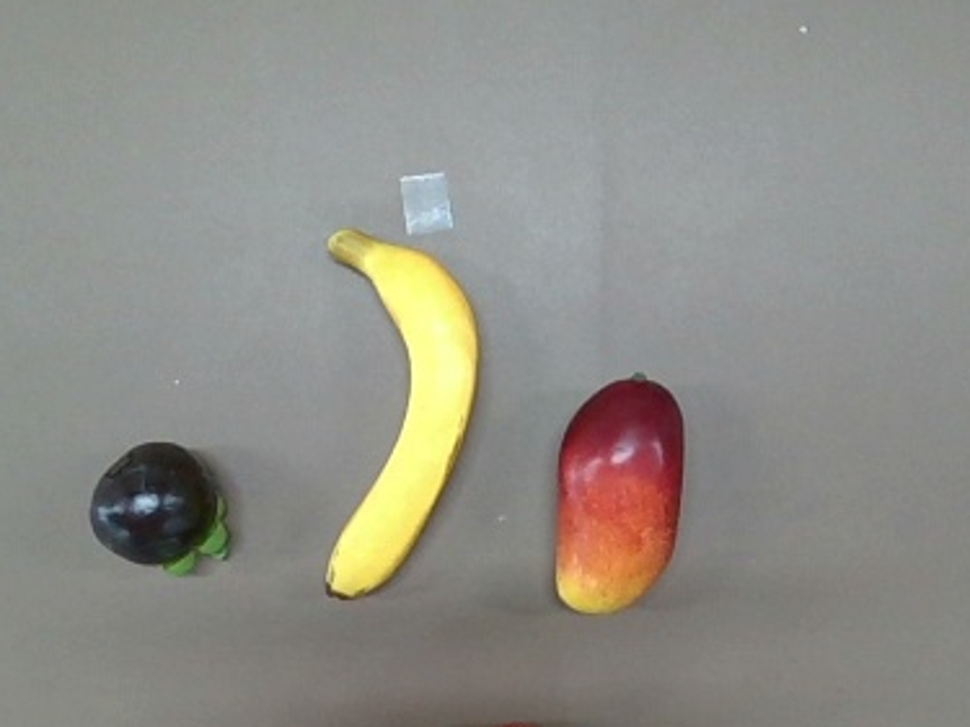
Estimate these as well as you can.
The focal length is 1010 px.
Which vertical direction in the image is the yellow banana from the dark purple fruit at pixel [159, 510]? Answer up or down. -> up
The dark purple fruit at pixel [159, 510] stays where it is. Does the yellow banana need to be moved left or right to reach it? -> left
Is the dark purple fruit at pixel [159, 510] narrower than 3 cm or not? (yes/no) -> no
